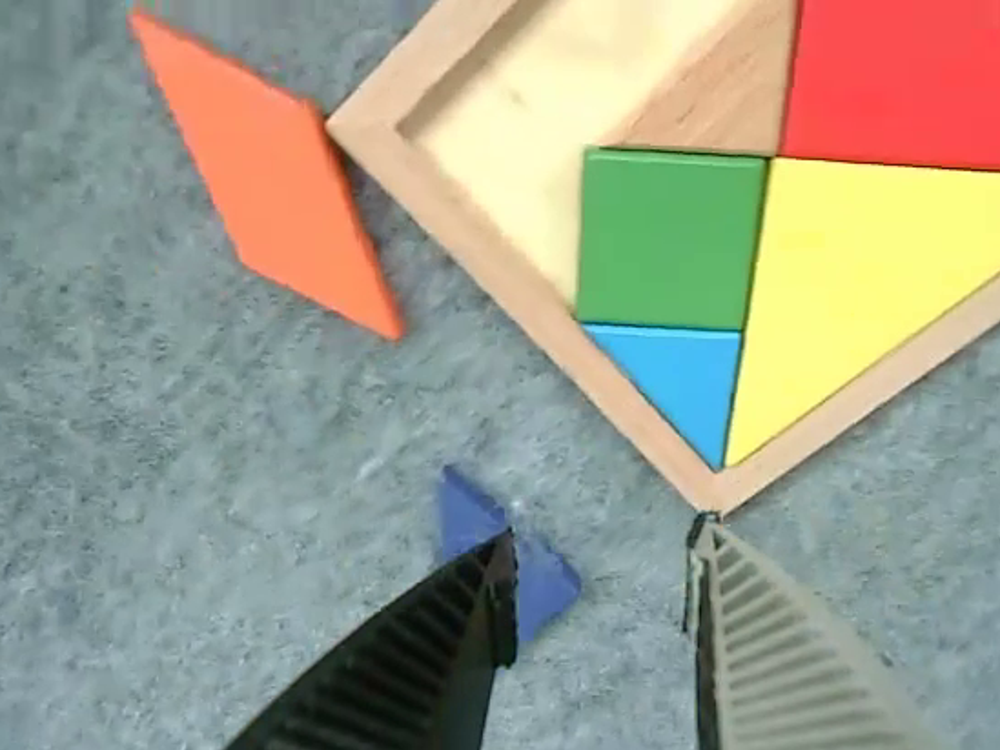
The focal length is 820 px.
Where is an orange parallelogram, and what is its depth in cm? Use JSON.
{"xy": [274, 173], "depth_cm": 15.9}
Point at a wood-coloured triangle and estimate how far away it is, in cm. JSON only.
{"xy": [718, 101], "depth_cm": 15.2}
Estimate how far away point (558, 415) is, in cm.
19.4
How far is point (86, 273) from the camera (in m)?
0.178
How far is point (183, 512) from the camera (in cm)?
20.5
